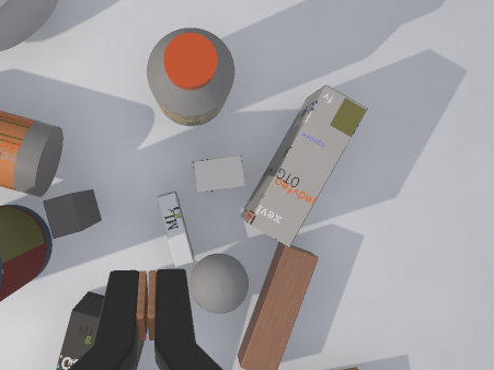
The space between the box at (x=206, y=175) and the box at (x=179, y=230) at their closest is 1.5 cm.
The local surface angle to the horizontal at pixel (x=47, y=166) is 90°.
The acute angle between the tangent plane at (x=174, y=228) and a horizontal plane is 0°.
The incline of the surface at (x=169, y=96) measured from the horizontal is 57°.
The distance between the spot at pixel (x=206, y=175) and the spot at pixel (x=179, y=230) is 5.9 cm.
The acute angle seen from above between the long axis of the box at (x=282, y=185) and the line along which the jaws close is 59°.
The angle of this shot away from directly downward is 6°.
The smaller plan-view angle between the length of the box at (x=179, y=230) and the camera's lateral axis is 75°.
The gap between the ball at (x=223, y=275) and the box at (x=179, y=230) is 0.3 cm.
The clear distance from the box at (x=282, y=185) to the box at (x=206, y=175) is 1.4 cm.
